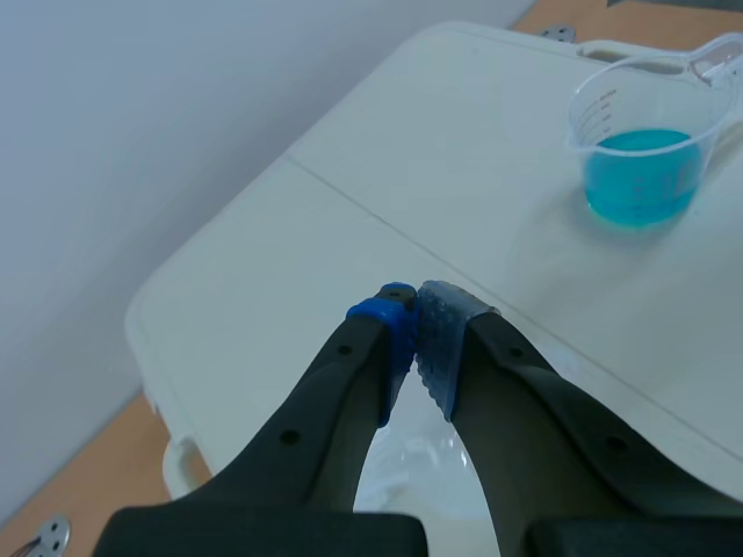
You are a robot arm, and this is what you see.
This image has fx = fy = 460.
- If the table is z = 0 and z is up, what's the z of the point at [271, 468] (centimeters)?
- Approximately 25.0 centimeters
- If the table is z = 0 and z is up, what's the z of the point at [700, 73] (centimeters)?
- Approximately 6.8 centimeters
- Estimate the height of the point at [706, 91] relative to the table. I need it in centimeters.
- Approximately 5.9 centimeters
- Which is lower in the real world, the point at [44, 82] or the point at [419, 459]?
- The point at [419, 459]
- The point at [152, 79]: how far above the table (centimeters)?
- Approximately 10.7 centimeters
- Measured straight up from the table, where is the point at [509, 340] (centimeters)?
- Approximately 21.5 centimeters
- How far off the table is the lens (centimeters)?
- Approximately 30.5 centimeters
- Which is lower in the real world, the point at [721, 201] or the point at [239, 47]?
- The point at [721, 201]
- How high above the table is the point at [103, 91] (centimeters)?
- Approximately 13.1 centimeters
